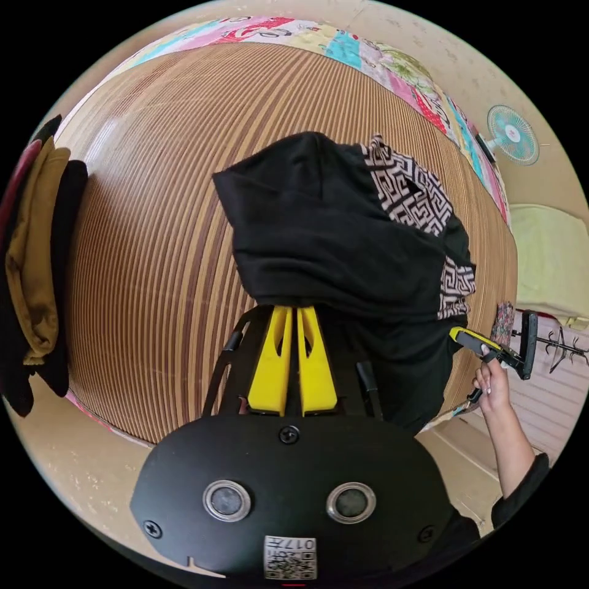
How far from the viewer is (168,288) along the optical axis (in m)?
0.168

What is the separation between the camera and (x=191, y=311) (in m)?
0.175

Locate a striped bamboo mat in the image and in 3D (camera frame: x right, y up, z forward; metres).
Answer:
(153,245), at (-0.173, 0.064, 0.159)

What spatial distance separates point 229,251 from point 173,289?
79 mm

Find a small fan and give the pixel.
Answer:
(513, 126)

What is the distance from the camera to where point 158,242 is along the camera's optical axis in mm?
160

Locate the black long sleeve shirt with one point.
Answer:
[332,245]

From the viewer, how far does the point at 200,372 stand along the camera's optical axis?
18.1cm

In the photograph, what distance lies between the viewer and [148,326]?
0.163 m

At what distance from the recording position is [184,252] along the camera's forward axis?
0.170 metres

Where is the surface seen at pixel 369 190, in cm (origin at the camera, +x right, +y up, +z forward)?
(9.9, 15.2, 20.2)

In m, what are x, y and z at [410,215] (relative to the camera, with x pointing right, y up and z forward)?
(0.189, 0.140, 0.236)

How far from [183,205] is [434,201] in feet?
1.386

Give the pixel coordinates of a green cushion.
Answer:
(545,257)

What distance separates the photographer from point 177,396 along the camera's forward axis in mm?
175

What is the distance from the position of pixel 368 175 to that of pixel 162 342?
34.6cm

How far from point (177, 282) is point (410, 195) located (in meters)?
0.377

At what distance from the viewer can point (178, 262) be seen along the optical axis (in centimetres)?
16.9

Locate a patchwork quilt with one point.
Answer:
(369, 48)
